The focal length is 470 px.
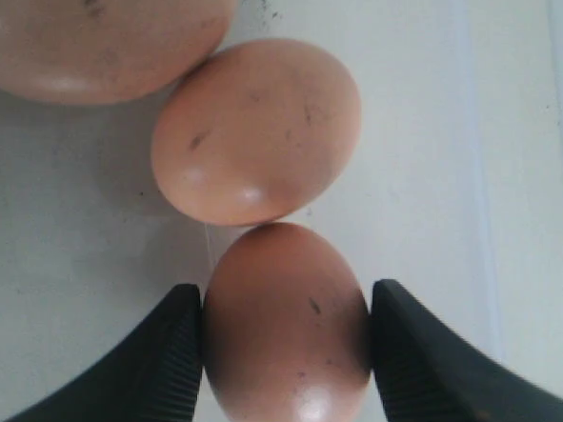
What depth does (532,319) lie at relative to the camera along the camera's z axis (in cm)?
27.0

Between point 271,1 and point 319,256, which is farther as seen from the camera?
point 271,1

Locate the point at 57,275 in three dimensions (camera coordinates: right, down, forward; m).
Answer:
(-0.053, 0.015, 0.113)

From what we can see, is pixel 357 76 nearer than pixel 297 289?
No

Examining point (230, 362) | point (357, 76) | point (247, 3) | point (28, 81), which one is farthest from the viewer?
point (357, 76)

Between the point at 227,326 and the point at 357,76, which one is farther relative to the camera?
the point at 357,76

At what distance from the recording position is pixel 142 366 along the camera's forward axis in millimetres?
82

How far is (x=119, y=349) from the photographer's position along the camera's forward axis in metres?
0.088

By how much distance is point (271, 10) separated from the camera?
14.5cm

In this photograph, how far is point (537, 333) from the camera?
27.6cm

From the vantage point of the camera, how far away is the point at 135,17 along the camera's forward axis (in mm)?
80

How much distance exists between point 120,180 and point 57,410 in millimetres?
63

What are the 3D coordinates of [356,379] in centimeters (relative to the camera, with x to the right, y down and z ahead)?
(1.6, 3.6, 10.3)

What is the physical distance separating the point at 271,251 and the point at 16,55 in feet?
0.206

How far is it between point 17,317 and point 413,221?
0.146 meters

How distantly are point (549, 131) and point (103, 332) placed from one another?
0.265m

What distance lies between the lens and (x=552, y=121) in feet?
0.907

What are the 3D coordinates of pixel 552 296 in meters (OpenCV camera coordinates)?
(0.161, 0.051, 0.286)

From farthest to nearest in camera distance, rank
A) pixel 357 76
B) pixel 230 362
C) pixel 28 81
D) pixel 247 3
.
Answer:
pixel 357 76
pixel 247 3
pixel 230 362
pixel 28 81

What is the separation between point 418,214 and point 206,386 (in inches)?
4.37

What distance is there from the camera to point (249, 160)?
0.296 feet

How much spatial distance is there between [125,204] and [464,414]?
0.296 feet

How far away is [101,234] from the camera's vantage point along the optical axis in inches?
4.65
